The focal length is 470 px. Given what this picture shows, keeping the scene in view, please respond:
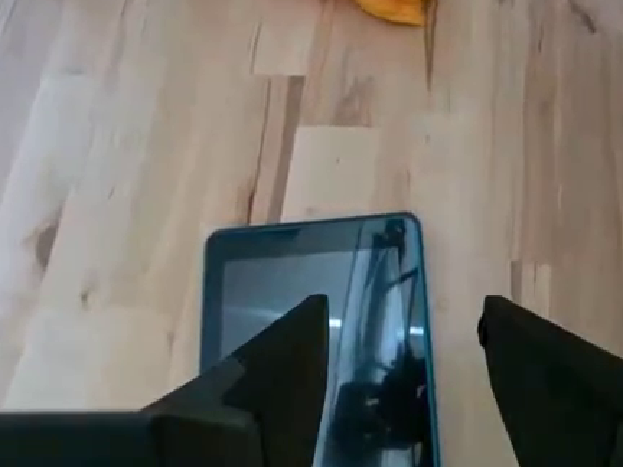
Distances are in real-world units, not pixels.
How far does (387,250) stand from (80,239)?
17.2cm

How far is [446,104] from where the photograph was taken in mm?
238

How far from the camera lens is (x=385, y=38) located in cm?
25.8

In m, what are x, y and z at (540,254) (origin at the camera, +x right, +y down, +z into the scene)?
(0.106, 0.010, 0.205)

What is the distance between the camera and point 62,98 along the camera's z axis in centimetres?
30.7

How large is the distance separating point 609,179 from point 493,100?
0.069 m

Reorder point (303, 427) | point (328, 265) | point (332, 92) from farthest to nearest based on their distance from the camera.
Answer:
point (332, 92) → point (328, 265) → point (303, 427)

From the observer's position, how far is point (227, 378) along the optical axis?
0.067 m

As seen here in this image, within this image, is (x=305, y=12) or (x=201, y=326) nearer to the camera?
(x=201, y=326)

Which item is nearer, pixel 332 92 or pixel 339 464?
pixel 339 464

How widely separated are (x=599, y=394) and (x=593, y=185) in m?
0.181

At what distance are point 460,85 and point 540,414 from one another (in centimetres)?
20.1

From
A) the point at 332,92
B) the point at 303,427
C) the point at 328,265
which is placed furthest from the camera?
the point at 332,92

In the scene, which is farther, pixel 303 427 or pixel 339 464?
pixel 339 464

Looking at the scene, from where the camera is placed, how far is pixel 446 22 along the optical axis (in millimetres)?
251

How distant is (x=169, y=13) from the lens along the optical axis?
30.4 centimetres

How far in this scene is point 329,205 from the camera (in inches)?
9.43

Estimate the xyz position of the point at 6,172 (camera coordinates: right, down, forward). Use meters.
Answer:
(-0.181, -0.037, 0.302)

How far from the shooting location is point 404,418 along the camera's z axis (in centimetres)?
19.7

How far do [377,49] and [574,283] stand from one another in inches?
6.33

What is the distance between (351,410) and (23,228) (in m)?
0.214

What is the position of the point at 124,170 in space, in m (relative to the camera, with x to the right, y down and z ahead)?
(-0.105, -0.036, 0.279)

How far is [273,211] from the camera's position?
247mm
